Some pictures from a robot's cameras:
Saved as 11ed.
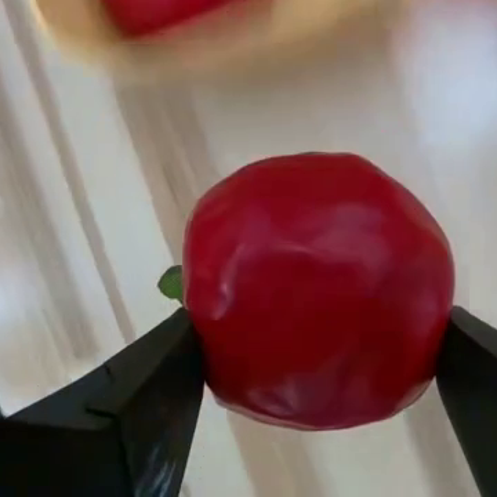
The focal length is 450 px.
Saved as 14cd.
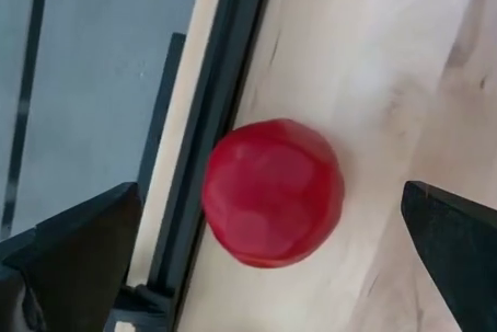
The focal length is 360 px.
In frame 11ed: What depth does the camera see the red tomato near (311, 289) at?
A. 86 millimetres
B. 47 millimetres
A. 86 millimetres
